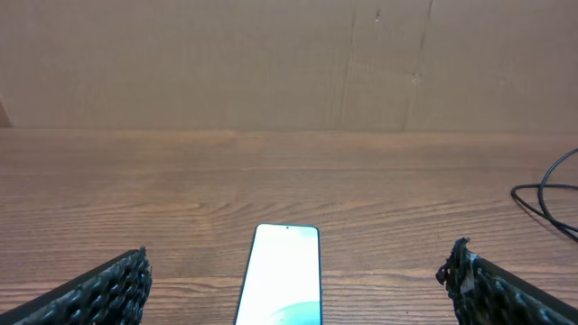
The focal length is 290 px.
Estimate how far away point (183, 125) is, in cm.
60.6
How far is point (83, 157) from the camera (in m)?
0.489
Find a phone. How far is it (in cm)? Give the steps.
Position in the image: (280, 301)
Endpoints: (246, 274), (320, 274)
Apparent size = 320 - 246 = 74 px
Physical size ≈ 7.4 cm
Distance = focal length × physical size / apparent size = 290 × 7.4 / 74 = 29.0 cm
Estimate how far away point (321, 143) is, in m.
0.571
